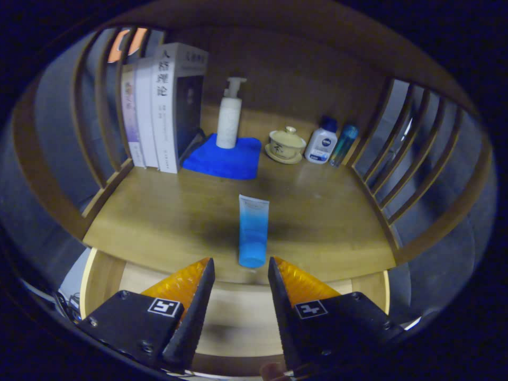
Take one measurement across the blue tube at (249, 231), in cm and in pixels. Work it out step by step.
Actual size ≈ 3.5 cm
Endpoints: (239, 231), (267, 231)
Size in the image = 267 − 239 = 28 px
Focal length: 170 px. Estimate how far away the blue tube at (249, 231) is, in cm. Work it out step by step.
Depth = focal length × actual size / size in the image = 170 × 3.5 / 28 = 21.2 cm
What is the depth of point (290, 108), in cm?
33.8
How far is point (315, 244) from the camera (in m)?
0.228
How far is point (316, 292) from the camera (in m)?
0.082
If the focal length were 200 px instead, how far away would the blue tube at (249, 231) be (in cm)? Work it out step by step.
Depth = focal length × actual size / size in the image = 200 × 3.5 / 28 = 25.0 cm
